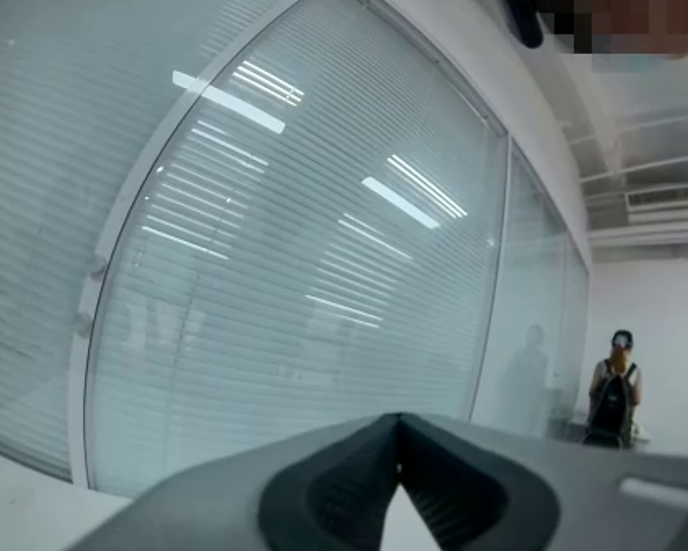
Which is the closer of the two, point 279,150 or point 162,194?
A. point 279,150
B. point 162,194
B.

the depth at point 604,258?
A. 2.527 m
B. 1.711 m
A.

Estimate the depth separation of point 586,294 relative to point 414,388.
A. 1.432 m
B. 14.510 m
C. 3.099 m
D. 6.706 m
A.

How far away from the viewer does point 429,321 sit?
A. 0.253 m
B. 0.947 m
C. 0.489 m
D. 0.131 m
B.

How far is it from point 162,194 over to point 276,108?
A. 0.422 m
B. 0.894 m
A.

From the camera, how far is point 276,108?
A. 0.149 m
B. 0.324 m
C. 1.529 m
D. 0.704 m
D.

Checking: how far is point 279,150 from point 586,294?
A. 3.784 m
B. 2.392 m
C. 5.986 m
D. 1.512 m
A.

